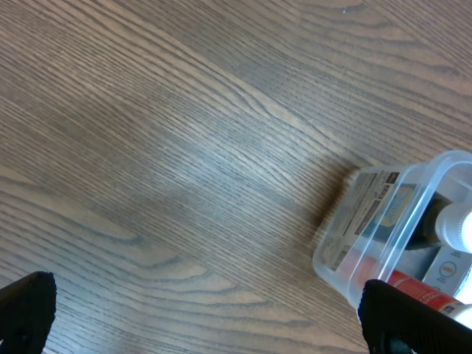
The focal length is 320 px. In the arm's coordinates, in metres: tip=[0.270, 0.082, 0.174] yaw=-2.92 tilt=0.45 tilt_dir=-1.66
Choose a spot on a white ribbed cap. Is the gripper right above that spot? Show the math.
White ribbed cap: pixel (471, 225)
Going straight down, the gripper lands at: (173, 209)
Gap right in the picture ~ 0.169 m
Gap up in the picture ~ 0.005 m, ignoring height (the point only appears below the landing spot because of the viewpoint)
Picture right, in the arm's axes = (cos(yaw), sin(yaw)) = (cos(-2.92), sin(-2.92)) = (-0.976, -0.220)
Picture up, in the arm's axes = (-sin(yaw), cos(yaw)) = (0.220, -0.976)
Move = gap right * picture right + gap up * picture up = 0.169 * (-0.976, -0.220) + 0.005 * (0.220, -0.976) = (-0.164, -0.042) m
Target = tip + move = (0.270, 0.082) + (-0.164, -0.042) = (0.106, 0.040) m
Length of the move = sqrt((-0.164)**2 + (-0.042)**2) = 0.169 m
Lined up (within 0.02 m)? 0.169 >= 0.02, so no
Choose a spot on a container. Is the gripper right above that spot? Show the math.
Container: pixel (366, 230)
Going straight down, the gripper lands at: (173, 209)
Gap right in the picture ~ 0.136 m
Gap up in the picture ~ -0.007 m
Picture right, in the arm's axes = (cos(yaw), sin(yaw)) = (cos(-2.92), sin(-2.92)) = (-0.976, -0.220)
Picture up, in the arm's axes = (-sin(yaw), cos(yaw)) = (0.220, -0.976)
Move = gap right * picture right + gap up * picture up = 0.136 * (-0.976, -0.220) + (-0.007) * (0.220, -0.976) = (-0.134, -0.023) m
Target = tip + move = (0.270, 0.082) + (-0.134, -0.023) = (0.136, 0.059) m
Length of the move = sqrt((-0.134)**2 + (-0.023)**2) = 0.136 m
Lined up (within 0.02 m)? 0.136 >= 0.02, so no
